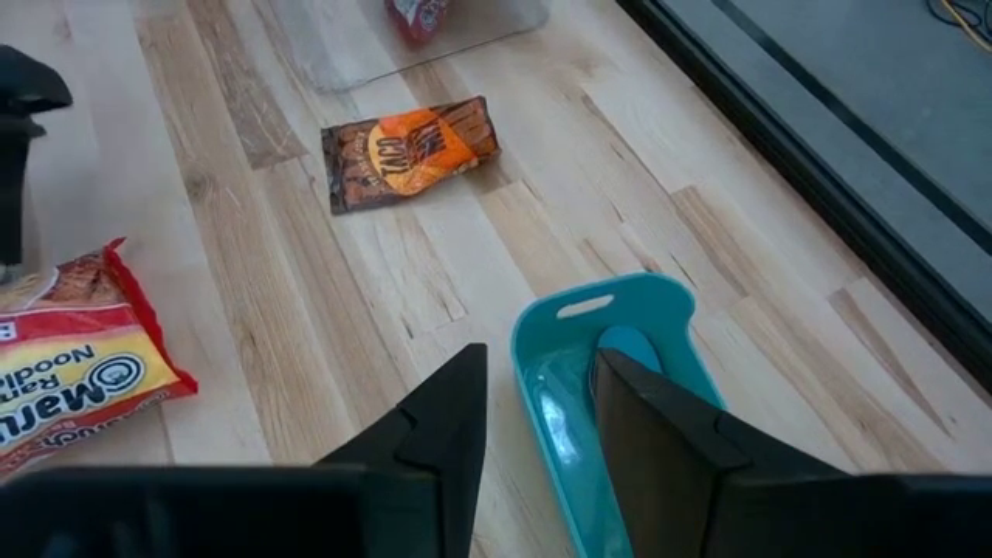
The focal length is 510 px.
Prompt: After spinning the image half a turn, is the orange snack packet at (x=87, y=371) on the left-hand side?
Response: no

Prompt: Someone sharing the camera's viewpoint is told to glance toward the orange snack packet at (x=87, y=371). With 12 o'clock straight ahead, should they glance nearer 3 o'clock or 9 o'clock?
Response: 9 o'clock

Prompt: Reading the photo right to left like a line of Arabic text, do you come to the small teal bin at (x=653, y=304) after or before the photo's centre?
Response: before

